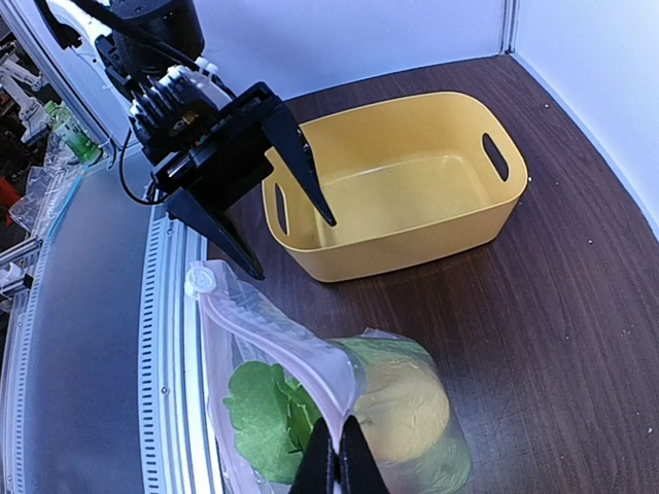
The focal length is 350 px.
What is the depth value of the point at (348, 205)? Around 0.519 meters
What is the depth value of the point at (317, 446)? Around 0.075 meters
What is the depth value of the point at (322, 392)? Around 0.085 meters
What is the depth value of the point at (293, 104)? Around 0.687 meters
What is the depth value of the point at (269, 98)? Around 0.204 meters
